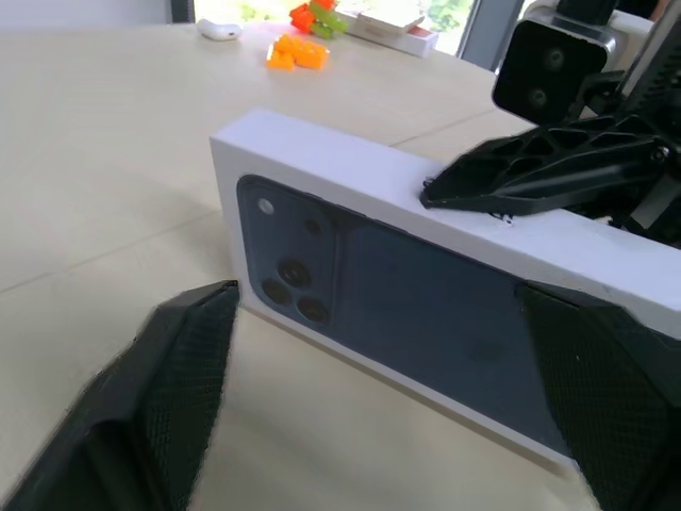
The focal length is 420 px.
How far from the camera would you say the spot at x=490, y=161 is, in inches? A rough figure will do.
5 inches

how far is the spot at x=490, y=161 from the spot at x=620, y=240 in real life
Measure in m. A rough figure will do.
0.04 meters

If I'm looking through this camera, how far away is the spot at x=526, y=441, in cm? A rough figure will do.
16 centimeters

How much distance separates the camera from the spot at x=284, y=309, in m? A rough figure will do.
0.19 meters

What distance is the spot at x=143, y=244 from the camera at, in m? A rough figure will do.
0.23 meters

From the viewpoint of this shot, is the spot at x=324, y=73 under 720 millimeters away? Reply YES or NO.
YES

